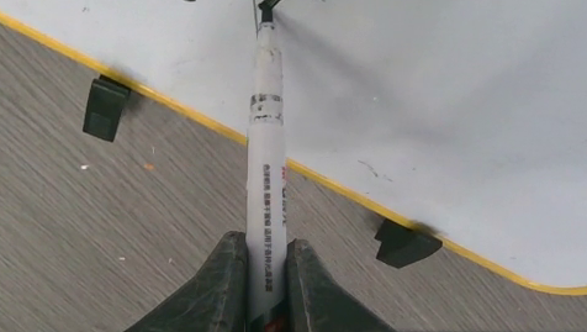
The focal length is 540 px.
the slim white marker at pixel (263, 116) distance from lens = 13.8 cm
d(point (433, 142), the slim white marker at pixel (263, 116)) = 6.4 cm
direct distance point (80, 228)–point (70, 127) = 5.0 cm
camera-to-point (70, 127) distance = 23.6 cm
